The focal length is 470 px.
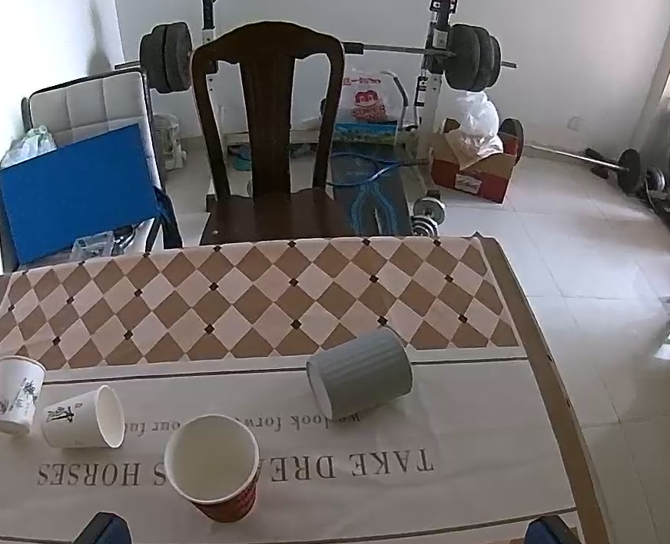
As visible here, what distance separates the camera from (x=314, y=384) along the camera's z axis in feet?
1.794

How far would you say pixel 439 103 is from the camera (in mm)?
2252

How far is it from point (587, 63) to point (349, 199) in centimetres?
172.8

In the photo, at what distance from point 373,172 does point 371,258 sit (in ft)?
4.364

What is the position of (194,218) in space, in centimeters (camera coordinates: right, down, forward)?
(-61.4, -25.6, 204.7)

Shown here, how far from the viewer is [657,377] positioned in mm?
1514

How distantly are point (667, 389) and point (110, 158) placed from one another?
207.0cm

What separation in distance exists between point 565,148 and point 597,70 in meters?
0.586

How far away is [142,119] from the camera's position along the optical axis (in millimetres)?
1315

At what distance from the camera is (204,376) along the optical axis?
23.13 inches

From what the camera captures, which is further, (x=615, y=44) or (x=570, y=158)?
(x=570, y=158)

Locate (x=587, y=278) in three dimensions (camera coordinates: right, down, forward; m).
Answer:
(1.110, -0.020, 1.898)

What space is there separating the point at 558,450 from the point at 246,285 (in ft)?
1.646

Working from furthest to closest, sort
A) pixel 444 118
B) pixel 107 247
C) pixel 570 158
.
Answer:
1. pixel 570 158
2. pixel 444 118
3. pixel 107 247

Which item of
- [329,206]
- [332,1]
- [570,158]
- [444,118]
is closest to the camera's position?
[329,206]

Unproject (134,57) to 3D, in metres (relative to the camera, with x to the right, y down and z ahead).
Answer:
(-1.002, -1.175, 2.138)

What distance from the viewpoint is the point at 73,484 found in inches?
18.18

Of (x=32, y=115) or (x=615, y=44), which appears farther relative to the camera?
(x=615, y=44)

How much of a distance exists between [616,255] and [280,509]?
2198 mm

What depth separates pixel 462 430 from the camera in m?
0.544

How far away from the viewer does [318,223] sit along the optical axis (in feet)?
4.571

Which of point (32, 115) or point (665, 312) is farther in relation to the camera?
point (665, 312)

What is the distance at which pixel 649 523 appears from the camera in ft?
3.543
